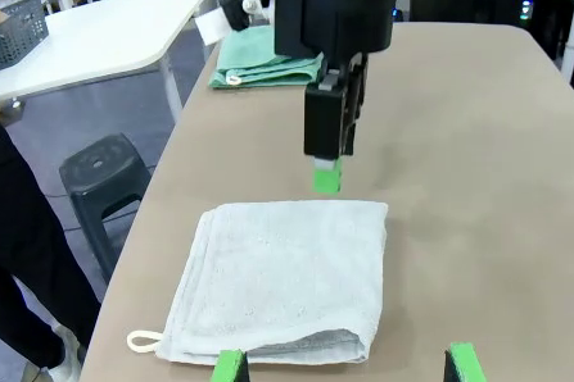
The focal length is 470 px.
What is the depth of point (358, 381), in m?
0.356
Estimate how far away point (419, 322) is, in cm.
39.0
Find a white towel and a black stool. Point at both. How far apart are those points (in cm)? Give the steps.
White towel: pixel (280, 285), depth ≈ 42.2 cm
Black stool: pixel (107, 176), depth ≈ 130.1 cm
Difference in the image plane ≈ 72.0 cm
Depth difference = 130.1 − 42.2 = 87.9 cm
Straight-line distance = √(difference in the image plane² + depth difference²) = √(72.0² + 87.9²) = 113.6 cm
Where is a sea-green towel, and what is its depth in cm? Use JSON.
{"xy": [247, 63], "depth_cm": 68.6}
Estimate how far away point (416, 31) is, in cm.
79.2
